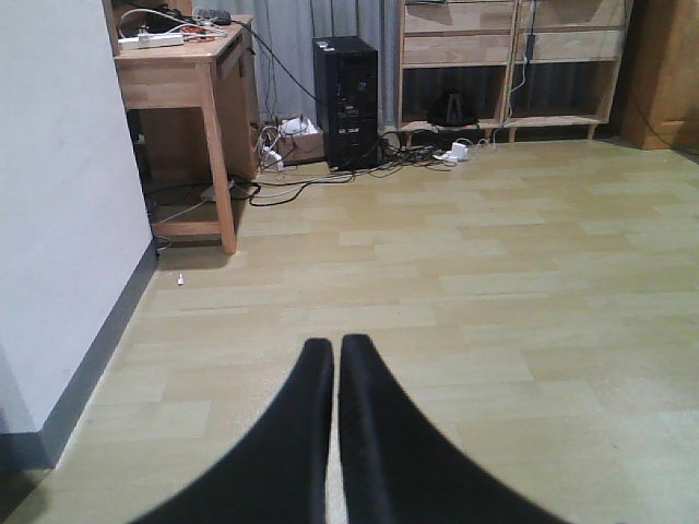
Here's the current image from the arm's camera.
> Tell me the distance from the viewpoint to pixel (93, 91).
~1.50 meters
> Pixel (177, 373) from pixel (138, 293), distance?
~0.42 meters
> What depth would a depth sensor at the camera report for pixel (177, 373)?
~1.47 meters
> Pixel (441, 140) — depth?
~3.10 meters
